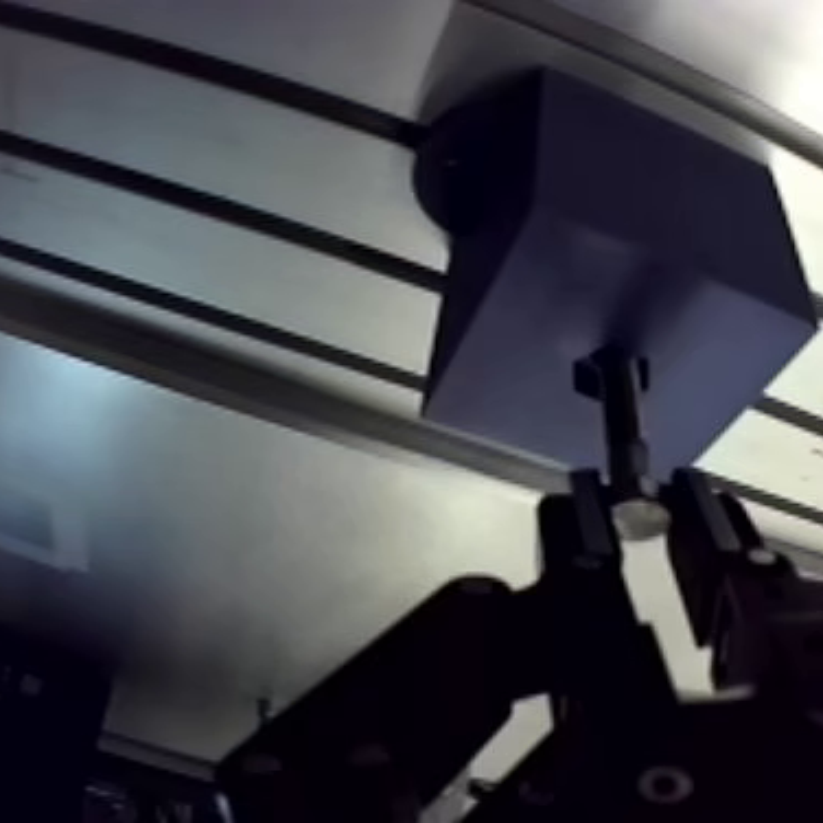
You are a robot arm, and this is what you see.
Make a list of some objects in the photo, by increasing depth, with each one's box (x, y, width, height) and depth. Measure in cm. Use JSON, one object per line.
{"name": "dark gray box", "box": [416, 70, 400, 403], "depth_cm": 17.2}
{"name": "black plastic part", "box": [578, 346, 79, 155], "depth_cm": 19.4}

